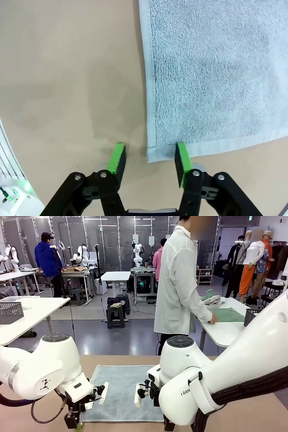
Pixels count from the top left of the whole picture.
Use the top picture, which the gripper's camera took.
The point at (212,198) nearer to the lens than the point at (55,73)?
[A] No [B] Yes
B

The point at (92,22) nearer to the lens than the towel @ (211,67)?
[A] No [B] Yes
B

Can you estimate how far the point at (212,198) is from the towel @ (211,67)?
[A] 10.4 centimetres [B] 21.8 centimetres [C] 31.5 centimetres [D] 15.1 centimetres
A

